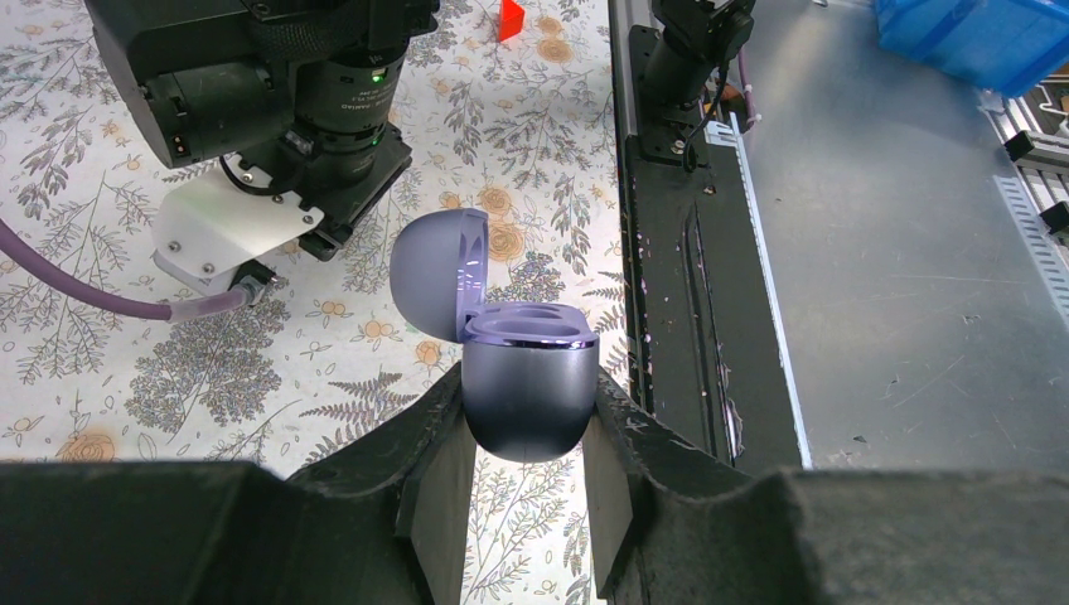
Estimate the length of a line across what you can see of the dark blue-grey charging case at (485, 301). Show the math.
Real size: about 5.3 cm
Edges: (433, 213), (572, 448)
Apparent size = sqrt((572 - 433)^2 + (448 - 213)^2) = 273 px
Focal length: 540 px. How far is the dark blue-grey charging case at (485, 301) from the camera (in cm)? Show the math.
Distance from the camera = focal length * real size / apparent size = 540 * 5.3 / 273 = 10.5 cm
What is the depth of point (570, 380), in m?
0.100
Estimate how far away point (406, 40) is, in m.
0.256
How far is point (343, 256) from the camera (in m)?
0.418
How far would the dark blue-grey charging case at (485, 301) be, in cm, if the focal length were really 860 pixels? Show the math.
Distance from the camera = focal length * real size / apparent size = 860 * 5.3 / 273 = 16.7 cm
